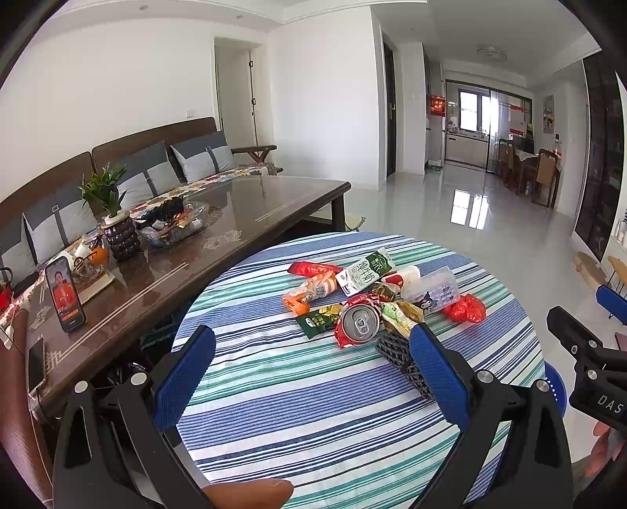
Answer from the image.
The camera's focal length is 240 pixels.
The depth at the sofa near x=139, y=166 is 1370 millimetres.
Of the two, the long dark coffee table near x=157, y=266 and the green-white milk carton near x=365, y=272, the one nearest the camera is the green-white milk carton.
The camera is separated from the potted plant near x=112, y=219 by 497 millimetres.
The depth of pixel x=225, y=126 is 2934 millimetres.
How much farther pixel x=339, y=309 is than the crushed red can near x=359, y=323 from the camera: 67 millimetres.
The crushed red can near x=359, y=323 lies at a distance from the long dark coffee table near x=157, y=266 of about 497 millimetres.
